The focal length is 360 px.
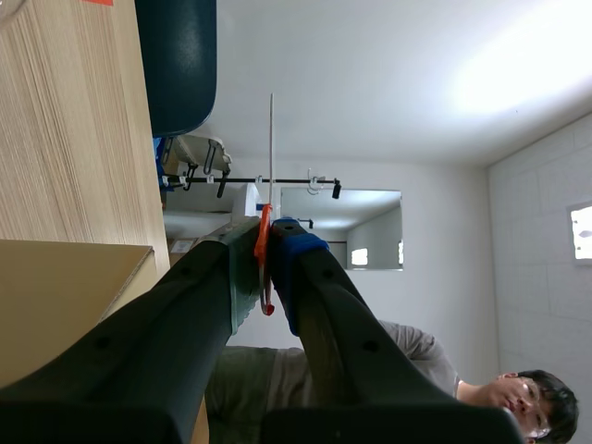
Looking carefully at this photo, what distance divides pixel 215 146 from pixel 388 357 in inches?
80.67

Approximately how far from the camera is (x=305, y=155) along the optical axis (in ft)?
8.149

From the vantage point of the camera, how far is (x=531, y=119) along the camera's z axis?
6.236 feet

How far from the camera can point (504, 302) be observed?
2.416 meters

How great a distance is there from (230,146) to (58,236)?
82.64 inches

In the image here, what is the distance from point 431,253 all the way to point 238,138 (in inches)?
60.47

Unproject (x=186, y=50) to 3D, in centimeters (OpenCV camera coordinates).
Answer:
(-16.4, -24.0, 50.9)

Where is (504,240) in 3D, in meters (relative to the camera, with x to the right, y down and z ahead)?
(1.373, 0.143, 2.431)

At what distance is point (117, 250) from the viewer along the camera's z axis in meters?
0.202

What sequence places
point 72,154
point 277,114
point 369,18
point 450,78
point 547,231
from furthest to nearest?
point 547,231, point 277,114, point 450,78, point 369,18, point 72,154

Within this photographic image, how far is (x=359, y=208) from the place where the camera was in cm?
274.2

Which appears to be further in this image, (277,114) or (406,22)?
(277,114)

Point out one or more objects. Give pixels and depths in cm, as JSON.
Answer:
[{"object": "chair", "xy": [176, 65], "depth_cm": 50.6}]

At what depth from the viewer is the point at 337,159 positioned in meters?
2.539

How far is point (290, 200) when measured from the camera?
2.676 meters

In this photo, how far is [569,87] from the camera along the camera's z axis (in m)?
1.584

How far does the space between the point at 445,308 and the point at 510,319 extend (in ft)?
1.325

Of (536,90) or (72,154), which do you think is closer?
(72,154)
